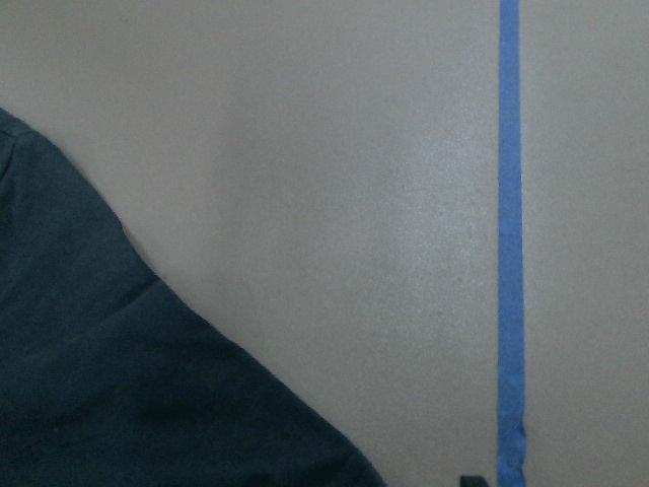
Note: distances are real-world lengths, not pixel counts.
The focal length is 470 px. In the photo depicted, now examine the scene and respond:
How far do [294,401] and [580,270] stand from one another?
0.127m

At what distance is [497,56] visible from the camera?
0.795 ft

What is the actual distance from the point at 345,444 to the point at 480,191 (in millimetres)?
122

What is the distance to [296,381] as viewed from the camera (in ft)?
0.599

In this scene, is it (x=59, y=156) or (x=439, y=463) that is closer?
(x=439, y=463)

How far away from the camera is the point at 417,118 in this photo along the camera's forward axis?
230mm

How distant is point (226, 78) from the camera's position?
0.818ft

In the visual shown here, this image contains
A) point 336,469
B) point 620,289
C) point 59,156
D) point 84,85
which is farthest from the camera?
point 84,85

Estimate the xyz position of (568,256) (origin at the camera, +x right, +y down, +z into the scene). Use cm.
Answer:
(10.1, 0.6, 19.6)

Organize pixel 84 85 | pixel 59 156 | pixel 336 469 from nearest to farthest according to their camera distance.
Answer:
pixel 336 469, pixel 59 156, pixel 84 85

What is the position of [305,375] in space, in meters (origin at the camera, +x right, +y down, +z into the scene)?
(-0.008, 0.052, 0.183)

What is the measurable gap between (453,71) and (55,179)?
0.667ft

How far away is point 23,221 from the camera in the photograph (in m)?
0.213

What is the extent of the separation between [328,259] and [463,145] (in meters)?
0.085

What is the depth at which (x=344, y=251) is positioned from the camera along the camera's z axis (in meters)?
0.204

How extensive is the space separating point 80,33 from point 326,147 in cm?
16.7

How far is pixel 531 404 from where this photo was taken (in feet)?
0.568

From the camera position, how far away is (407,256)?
0.201 meters

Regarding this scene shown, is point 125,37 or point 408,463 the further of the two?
point 125,37

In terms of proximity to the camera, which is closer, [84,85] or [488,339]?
[488,339]

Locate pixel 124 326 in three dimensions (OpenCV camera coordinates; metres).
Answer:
(-0.084, 0.035, 0.195)

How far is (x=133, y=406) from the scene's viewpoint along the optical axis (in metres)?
0.181

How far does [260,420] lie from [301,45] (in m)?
0.192
